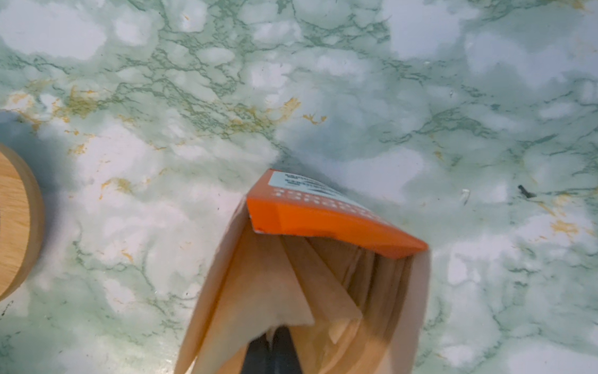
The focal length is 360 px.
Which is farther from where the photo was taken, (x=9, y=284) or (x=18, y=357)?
(x=18, y=357)

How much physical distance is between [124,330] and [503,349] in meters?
0.219

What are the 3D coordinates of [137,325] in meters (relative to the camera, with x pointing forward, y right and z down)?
(0.224, -0.102, 0.080)

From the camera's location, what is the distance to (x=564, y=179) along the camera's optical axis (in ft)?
0.690

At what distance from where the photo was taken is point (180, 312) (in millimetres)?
222

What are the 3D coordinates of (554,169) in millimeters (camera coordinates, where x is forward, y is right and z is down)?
(210, 139, -11)

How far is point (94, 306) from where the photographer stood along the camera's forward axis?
0.225 meters

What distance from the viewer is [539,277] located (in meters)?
0.213

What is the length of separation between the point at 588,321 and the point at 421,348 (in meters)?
0.087

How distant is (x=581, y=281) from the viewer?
21.2 centimetres

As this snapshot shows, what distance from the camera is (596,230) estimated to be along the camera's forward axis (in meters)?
0.211

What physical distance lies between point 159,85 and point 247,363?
18.5 cm

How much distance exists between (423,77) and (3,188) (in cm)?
25.6

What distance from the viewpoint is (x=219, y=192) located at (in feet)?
0.716

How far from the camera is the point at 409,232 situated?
21.4 centimetres

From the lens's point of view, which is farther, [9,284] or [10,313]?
[10,313]

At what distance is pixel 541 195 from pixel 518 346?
78 mm

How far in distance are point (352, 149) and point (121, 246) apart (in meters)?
0.156

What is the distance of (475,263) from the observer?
0.214m

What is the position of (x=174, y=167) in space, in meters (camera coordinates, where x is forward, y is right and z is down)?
(0.219, -0.079, -0.012)
